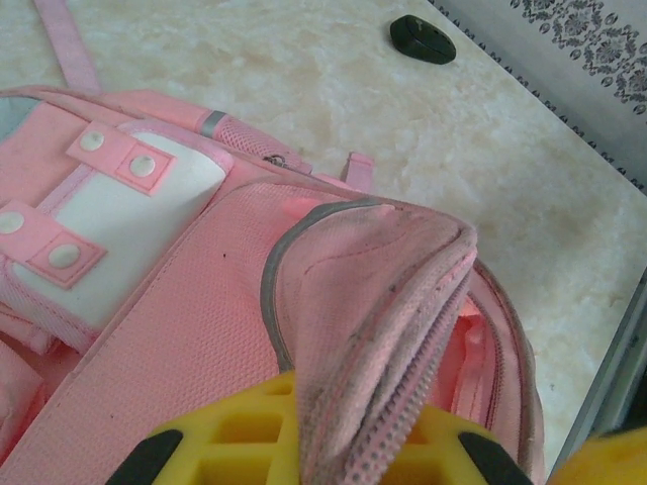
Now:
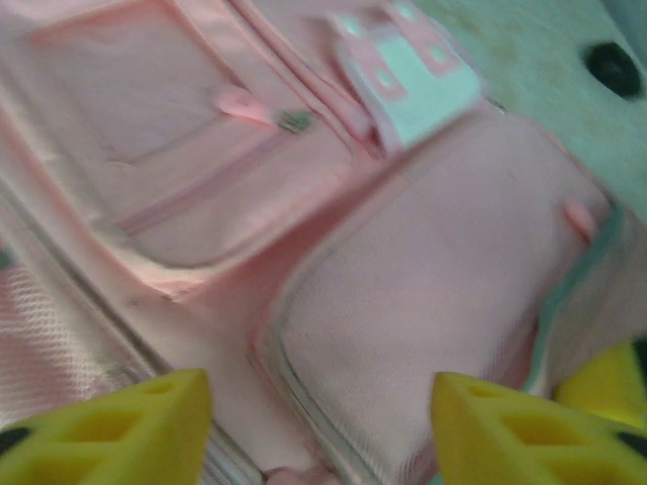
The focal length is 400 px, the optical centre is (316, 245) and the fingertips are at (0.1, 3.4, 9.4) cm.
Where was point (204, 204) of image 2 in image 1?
out of view
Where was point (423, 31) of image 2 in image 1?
[114, 152]
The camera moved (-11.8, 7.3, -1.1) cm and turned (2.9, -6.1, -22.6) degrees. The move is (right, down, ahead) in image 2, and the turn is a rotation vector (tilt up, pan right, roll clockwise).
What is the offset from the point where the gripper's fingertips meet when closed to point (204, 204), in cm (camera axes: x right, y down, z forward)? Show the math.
Same point in image 1: out of view, so can't triangulate
Depth ≈ 16.1 cm
Right of the camera = (x - centre x) · depth / focal length = (204 - 316) · 16.1 / 400 = -4.5 cm
Down from the camera = (y - centre y) · depth / focal length = (204 - 245) · 16.1 / 400 = -1.7 cm
From the fingertips = (right, down, depth) - fingertips = (-4.5, -1.7, 16.1) - (0.1, 3.4, 9.4) = (-4.6, -5.1, 6.7) cm
Between the fingers? no
